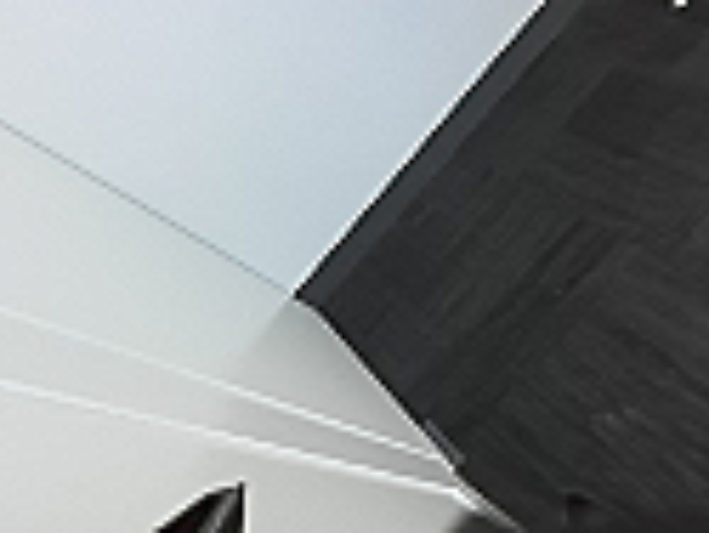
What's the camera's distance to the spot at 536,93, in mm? 1247 mm.
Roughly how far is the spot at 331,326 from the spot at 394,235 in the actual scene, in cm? 29.1 cm.
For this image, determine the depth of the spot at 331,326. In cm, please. 129.6 cm.
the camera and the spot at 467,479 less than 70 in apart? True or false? True.
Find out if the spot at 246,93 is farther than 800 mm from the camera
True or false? True.
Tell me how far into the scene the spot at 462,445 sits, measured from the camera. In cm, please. 99.6 cm.
